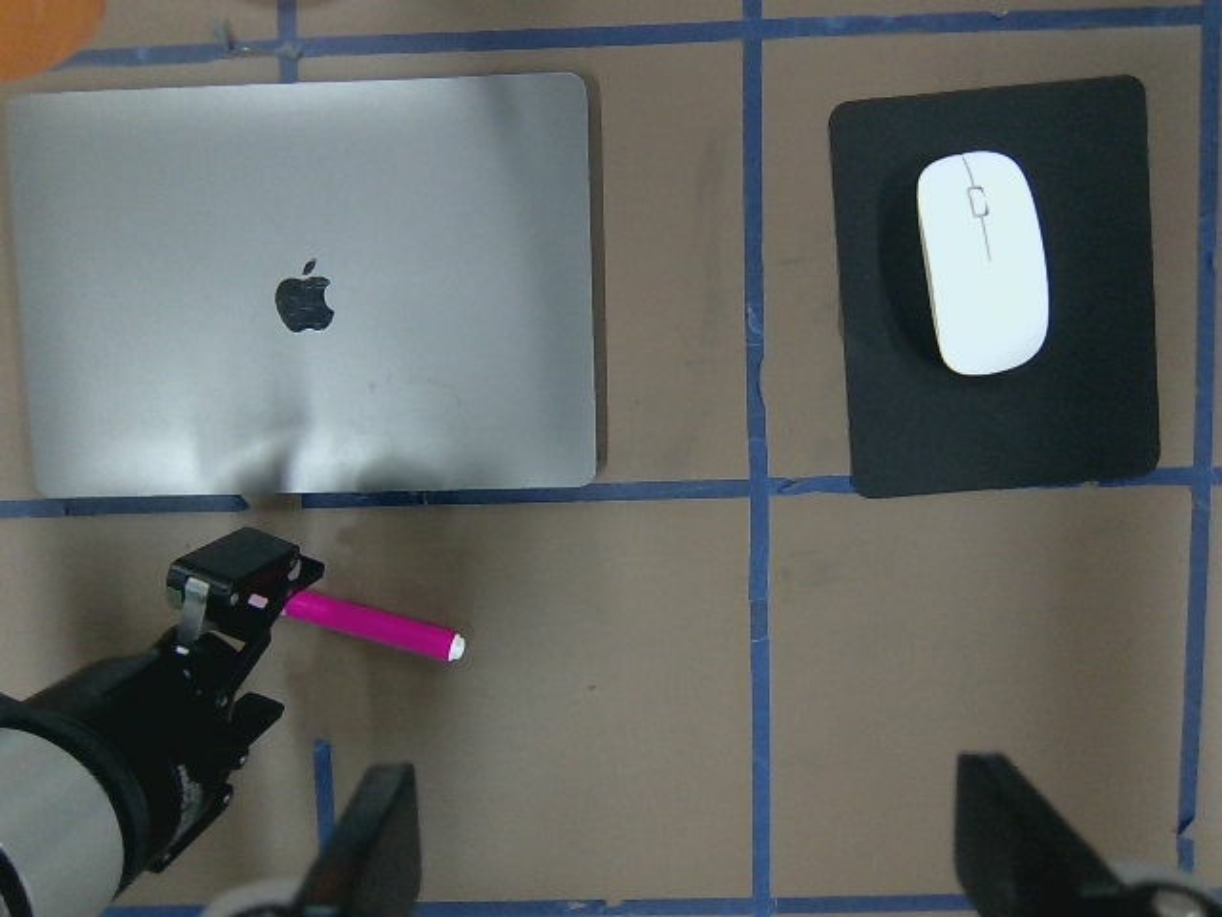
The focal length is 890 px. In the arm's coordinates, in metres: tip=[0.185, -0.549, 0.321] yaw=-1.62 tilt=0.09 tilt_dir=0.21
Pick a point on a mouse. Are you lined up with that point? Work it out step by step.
Mouse: at (982, 239)
Spot straight below the gripper: (652, 547)
Offset right in the image: about 0.167 m
Offset up in the image: about 0.155 m
Image right, in the arm's axes = (cos(yaw), sin(yaw)) = (cos(-1.62), sin(-1.62)) = (-0.049, -0.999)
Image up, in the arm's axes = (-sin(yaw), cos(yaw)) = (0.999, -0.049)
Move = offset right * image right + offset up * image up = 0.167 * (-0.049, -0.999) + 0.155 * (0.999, -0.049) = (0.147, -0.174) m
Target = tip + move = (0.185, -0.549) + (0.147, -0.174) = (0.332, -0.723) m
Length of the move = sqrt(0.147^2 + (-0.174)^2) = 0.228 m
Lined up (within 0.02 m)? 0.228 >= 0.02, so no
